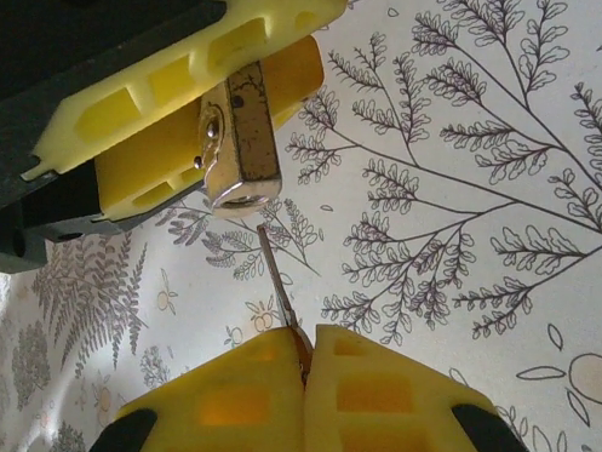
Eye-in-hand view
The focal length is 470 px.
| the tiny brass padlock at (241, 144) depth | 9cm. |
